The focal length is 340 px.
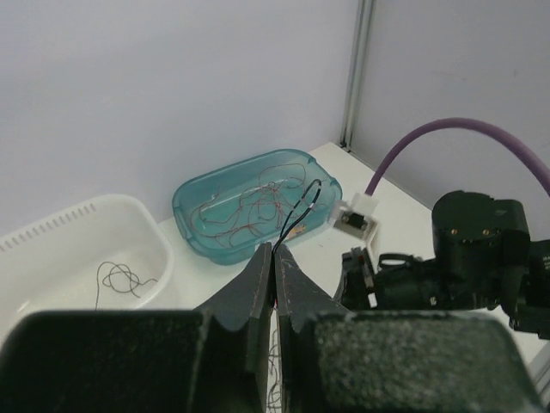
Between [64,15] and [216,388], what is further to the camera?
[64,15]

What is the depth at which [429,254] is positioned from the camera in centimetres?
74.9

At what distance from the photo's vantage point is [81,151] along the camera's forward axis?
2.013 feet

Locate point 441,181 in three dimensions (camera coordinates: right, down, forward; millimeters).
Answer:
(416, -78, 851)

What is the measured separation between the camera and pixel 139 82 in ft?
1.990

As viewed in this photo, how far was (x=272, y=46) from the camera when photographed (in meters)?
0.728

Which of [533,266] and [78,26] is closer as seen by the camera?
[533,266]

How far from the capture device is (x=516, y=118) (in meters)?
0.647

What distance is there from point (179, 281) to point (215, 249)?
11.2 cm

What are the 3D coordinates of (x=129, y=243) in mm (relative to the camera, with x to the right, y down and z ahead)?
(-320, 69, 726)

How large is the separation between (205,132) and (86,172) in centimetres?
25.7

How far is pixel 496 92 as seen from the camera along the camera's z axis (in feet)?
2.155

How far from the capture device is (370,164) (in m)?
1.020

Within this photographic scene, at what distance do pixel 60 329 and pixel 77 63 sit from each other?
0.633 metres

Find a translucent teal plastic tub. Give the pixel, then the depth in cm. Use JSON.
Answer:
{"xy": [191, 231], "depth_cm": 74.0}

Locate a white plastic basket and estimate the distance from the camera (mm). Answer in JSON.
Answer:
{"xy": [59, 225], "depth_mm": 650}

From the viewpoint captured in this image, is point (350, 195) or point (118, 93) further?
point (350, 195)

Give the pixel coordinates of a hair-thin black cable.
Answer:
(303,210)

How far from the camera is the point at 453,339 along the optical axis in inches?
1.25

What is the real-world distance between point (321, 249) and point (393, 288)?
0.445m
